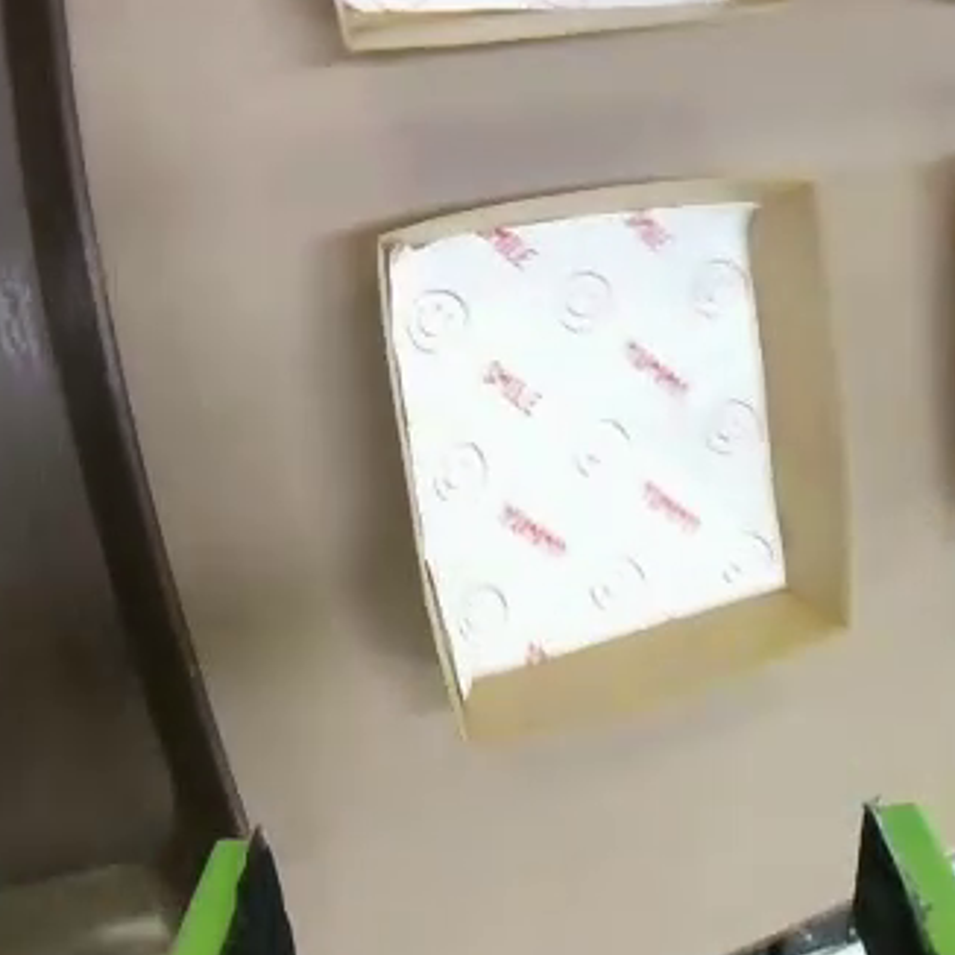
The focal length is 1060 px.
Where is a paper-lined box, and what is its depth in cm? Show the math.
Pixel: (599, 446)
Opposite edges: (586, 191), (666, 701)
Span in the image = √((666 − 586)² + (701 − 191)²) = 516 px
Physical span ≈ 15.4 cm
Depth = focal length × physical span ÷ span in the image = 1060 × 15.4 ÷ 516 = 31.6 cm
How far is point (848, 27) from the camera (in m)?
0.323
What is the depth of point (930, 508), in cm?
37.9
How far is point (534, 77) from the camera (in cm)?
28.8
